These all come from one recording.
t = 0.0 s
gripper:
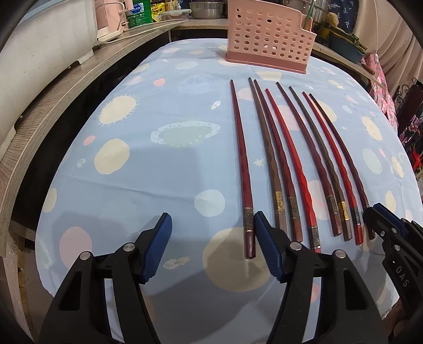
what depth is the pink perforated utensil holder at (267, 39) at 22.4 centimetres
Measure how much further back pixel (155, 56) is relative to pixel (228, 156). 15.6 centimetres
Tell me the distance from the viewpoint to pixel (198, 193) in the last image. 13.5 centimetres
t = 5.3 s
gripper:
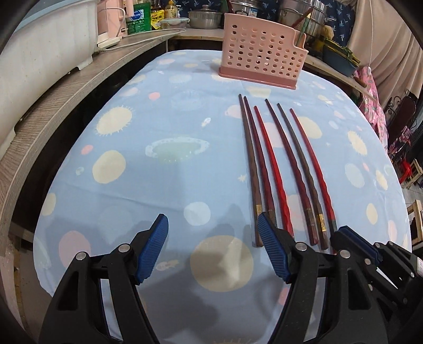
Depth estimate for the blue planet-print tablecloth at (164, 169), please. 17.0 centimetres
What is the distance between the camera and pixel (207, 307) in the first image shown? 8.8 centimetres
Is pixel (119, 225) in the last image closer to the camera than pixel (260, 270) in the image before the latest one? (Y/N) N
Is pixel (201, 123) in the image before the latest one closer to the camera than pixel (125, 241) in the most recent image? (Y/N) N
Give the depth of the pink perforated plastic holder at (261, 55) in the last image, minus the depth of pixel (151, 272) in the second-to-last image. 18.8 centimetres
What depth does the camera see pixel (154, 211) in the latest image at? 14.4 centimetres
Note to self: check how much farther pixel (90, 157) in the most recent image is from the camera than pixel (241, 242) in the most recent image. 3.8 centimetres
